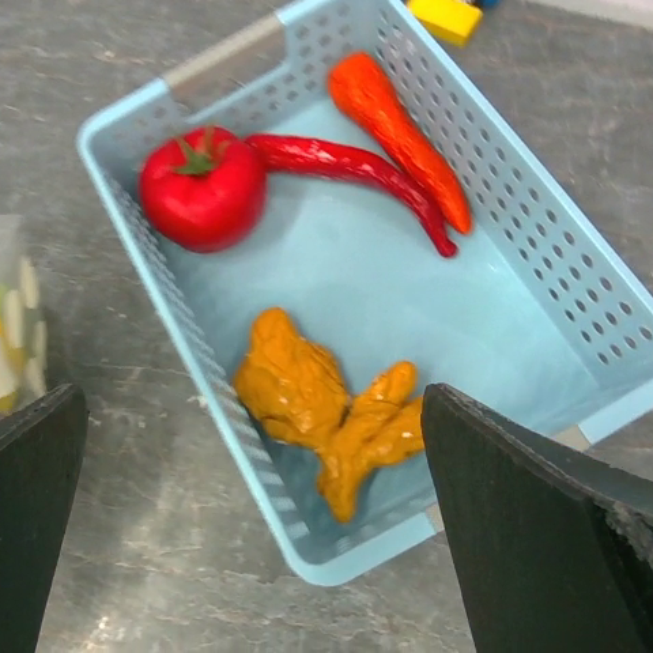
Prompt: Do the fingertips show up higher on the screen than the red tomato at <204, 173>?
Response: no

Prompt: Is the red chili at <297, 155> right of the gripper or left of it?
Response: right

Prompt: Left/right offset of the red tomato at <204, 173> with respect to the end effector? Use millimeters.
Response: left: 32 mm

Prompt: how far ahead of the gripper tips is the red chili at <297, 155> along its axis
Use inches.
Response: about 9.9 in

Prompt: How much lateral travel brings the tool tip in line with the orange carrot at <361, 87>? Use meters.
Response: right: 0.068 m

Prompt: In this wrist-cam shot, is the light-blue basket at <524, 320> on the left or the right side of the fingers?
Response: right

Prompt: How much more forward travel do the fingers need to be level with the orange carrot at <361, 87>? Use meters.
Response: about 0.284 m

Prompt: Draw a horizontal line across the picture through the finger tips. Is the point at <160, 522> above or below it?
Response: below

